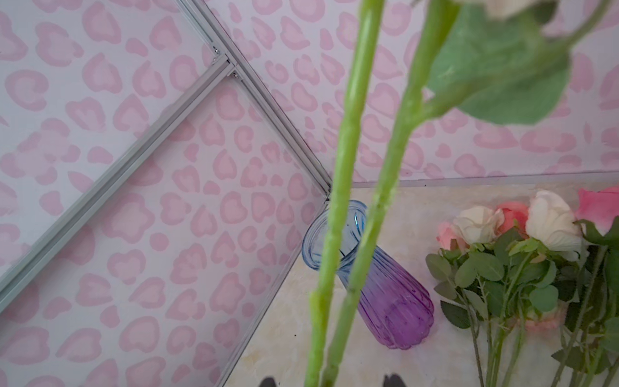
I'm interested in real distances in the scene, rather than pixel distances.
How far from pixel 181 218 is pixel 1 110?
31.4 cm

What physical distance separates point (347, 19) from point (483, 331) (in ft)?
1.642

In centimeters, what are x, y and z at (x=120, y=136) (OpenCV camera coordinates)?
(-34.8, -9.7, 63.4)

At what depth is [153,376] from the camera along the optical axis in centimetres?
66.4

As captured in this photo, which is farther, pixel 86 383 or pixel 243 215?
pixel 243 215

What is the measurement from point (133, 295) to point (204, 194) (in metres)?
0.231

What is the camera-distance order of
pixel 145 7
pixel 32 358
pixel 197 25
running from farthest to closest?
pixel 197 25, pixel 145 7, pixel 32 358

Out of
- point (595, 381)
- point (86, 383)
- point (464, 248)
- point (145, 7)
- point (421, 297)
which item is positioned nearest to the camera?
point (595, 381)

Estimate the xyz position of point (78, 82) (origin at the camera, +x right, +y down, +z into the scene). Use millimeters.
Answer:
(-395, -177, 595)

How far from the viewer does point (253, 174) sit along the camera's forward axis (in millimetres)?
815

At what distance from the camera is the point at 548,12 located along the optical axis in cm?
6.6

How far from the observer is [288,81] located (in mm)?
743

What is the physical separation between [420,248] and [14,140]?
689mm

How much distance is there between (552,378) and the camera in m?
0.356

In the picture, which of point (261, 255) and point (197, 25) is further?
point (261, 255)

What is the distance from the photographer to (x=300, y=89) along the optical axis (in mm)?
739

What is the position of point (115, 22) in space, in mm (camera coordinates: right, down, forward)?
(-351, -291, 631)

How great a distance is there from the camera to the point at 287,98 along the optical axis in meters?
0.786

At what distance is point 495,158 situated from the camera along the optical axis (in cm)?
58.9

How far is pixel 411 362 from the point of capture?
1.527 ft

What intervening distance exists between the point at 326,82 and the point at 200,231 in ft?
1.326

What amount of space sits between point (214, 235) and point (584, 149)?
70.8 cm

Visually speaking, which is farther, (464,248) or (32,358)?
(32,358)
